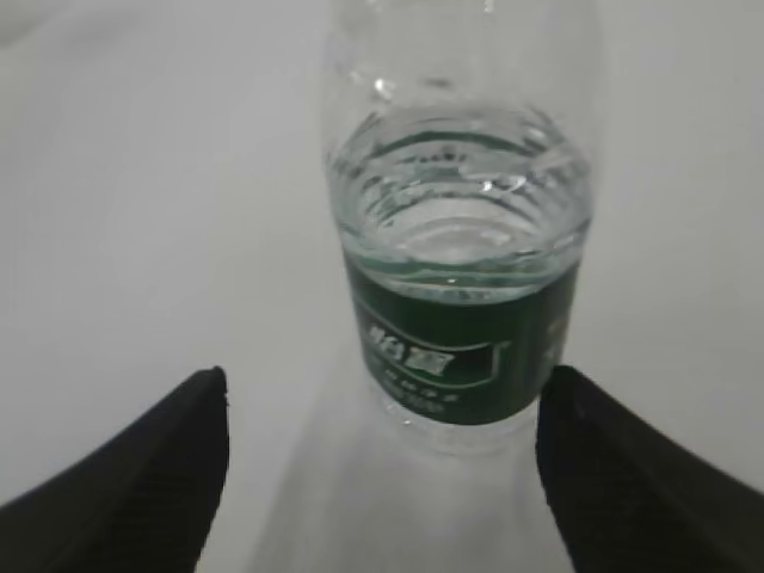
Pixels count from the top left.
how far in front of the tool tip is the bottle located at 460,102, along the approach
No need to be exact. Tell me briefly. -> I'd say 21 cm.
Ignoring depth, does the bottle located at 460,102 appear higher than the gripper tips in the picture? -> Yes.
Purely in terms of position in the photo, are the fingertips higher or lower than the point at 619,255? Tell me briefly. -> In the photo, the fingertips appear lower than the point at 619,255.
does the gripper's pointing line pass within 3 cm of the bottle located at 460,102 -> no
